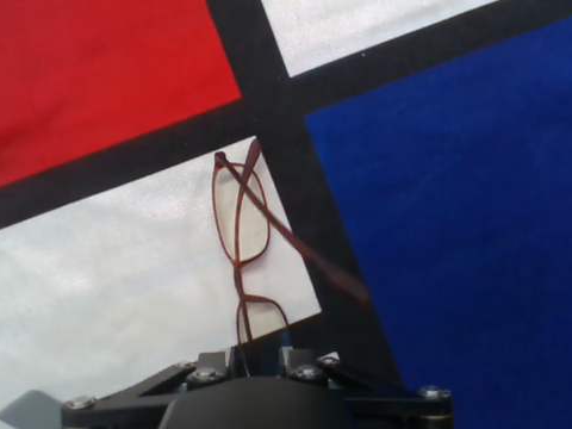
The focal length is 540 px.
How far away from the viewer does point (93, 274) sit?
0.268 metres

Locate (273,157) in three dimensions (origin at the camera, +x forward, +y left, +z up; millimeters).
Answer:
(275, 6, 29)

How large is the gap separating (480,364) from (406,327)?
1.66 inches

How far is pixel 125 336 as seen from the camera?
0.269 meters

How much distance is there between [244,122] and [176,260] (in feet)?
0.257

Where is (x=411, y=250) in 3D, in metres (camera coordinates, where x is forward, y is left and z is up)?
(0.279, -0.064, -0.019)

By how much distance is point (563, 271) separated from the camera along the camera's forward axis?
0.933 feet

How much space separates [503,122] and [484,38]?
0.044 meters

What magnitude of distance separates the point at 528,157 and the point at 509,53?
5.5cm

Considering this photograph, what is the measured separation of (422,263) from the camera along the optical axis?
0.917 ft

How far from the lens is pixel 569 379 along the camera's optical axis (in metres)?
0.284

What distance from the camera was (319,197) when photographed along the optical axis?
277 mm

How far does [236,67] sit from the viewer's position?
274mm

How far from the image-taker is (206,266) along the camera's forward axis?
0.892 feet
